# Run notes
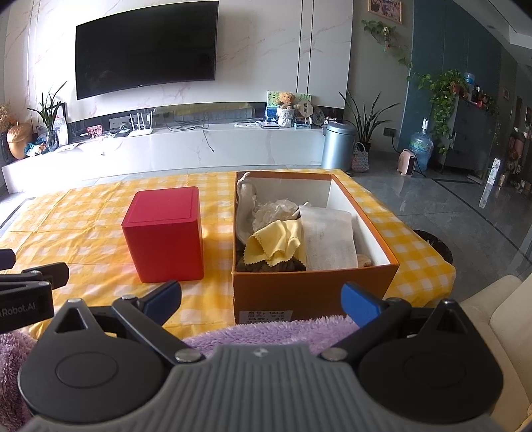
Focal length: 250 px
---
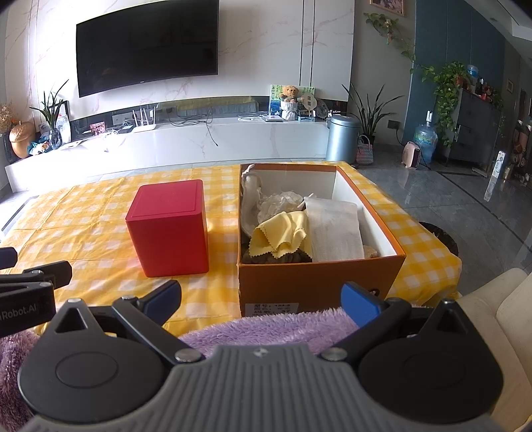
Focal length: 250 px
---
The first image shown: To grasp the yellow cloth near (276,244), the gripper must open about seventy-eight millimetres.
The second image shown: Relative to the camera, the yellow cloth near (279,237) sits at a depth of three hundred thirty-eight millimetres.
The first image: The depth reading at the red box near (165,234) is three hundred forty-five millimetres.
